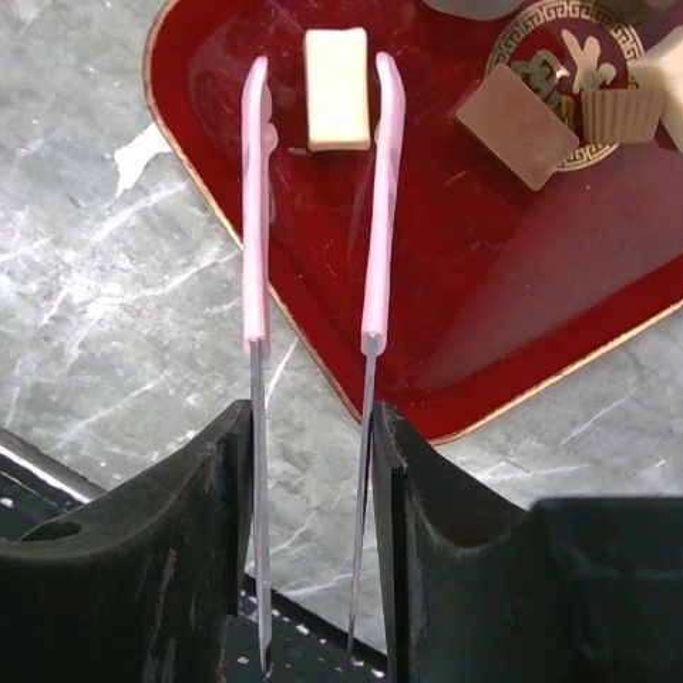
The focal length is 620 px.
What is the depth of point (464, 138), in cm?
21.1
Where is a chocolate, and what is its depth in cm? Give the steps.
Pixel: (507, 117)
Opposite edges: (478, 88), (557, 167)
Span in the image = sqrt((557 - 478)^2 + (167 - 88)^2) = 112 px
True span ≈ 3.5 cm
Depth = focal length * true span / span in the image = 620 * 3.5 / 112 = 19.4 cm
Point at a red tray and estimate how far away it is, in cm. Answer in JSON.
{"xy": [535, 273], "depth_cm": 22.4}
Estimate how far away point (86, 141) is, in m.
0.21
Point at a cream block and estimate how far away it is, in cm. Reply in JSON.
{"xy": [682, 67], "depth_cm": 19.2}
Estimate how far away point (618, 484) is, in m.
0.25
